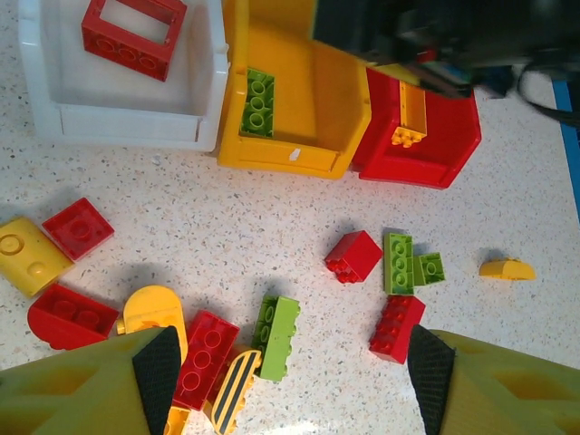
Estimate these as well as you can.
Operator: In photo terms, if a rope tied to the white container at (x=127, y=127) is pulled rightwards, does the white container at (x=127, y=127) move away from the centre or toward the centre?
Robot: toward the centre
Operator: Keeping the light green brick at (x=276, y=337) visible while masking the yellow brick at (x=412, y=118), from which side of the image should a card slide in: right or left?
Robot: right
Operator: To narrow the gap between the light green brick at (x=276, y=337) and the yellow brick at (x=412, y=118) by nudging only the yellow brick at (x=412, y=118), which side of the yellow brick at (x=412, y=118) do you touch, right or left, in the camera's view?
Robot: right
